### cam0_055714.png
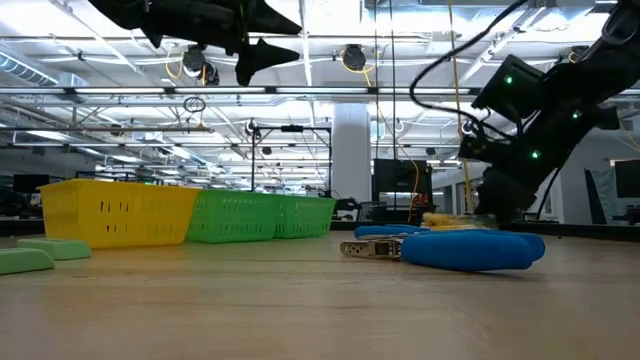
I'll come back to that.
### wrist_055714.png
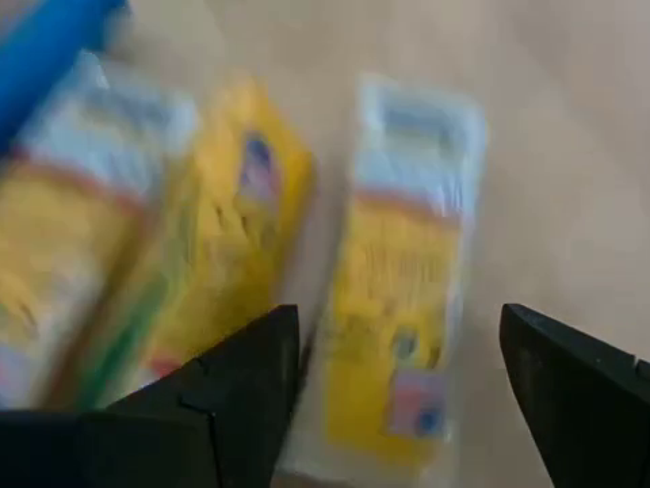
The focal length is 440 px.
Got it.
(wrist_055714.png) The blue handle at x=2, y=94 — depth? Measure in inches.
4.4in
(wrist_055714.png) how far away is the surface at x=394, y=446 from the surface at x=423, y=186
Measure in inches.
2.3in
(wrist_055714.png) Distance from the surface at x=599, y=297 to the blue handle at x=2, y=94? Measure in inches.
6.4in
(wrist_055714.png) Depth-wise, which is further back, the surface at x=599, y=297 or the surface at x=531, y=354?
the surface at x=599, y=297
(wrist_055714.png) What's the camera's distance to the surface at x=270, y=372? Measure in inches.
3.2in
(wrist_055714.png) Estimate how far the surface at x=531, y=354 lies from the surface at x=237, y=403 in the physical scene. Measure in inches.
2.3in
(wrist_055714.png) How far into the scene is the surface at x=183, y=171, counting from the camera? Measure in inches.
4.0in
